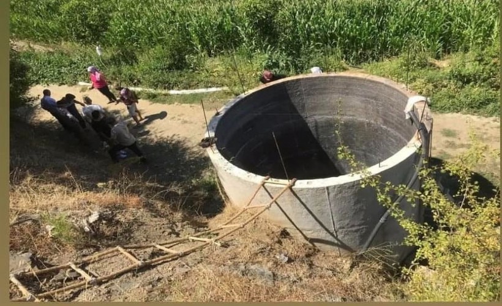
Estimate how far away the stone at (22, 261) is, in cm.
427.7
